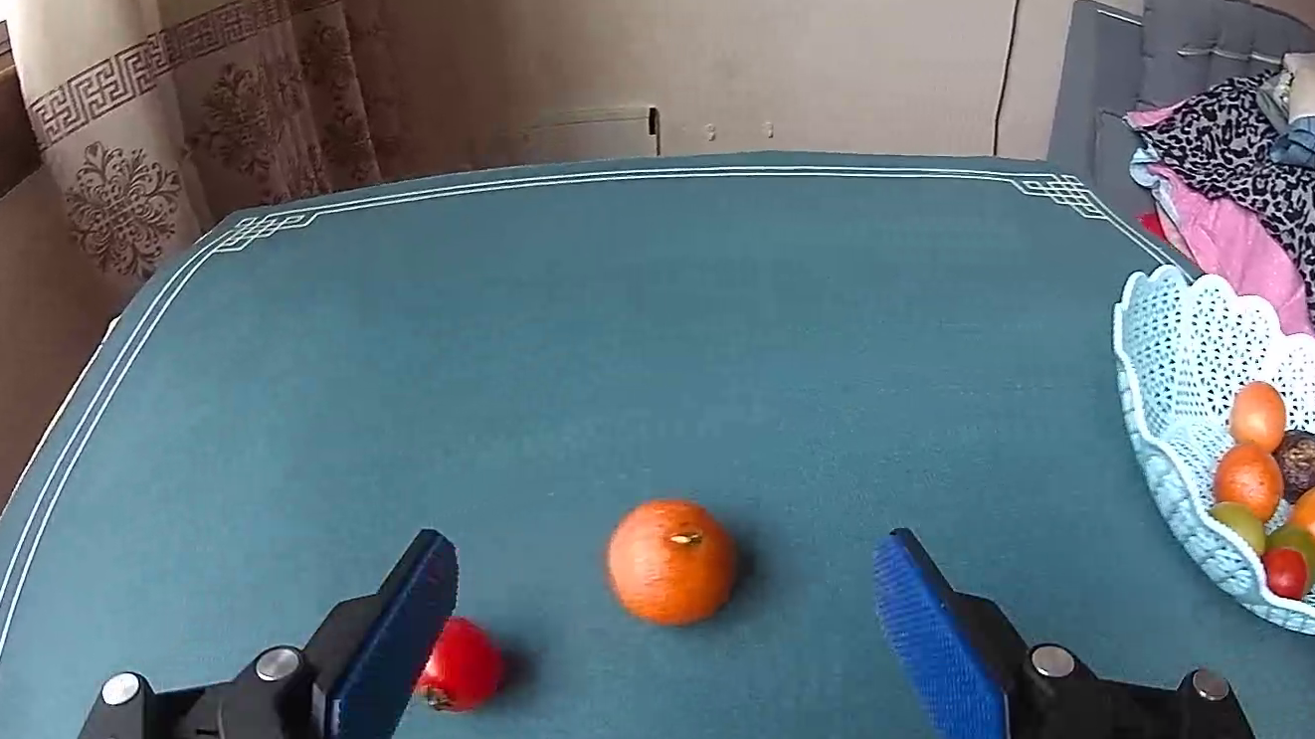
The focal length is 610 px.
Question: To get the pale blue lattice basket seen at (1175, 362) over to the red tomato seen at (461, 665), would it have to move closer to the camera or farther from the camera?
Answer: Closer.

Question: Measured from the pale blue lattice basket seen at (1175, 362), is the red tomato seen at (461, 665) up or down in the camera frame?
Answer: Down.

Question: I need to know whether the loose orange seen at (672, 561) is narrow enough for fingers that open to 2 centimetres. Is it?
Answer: No.

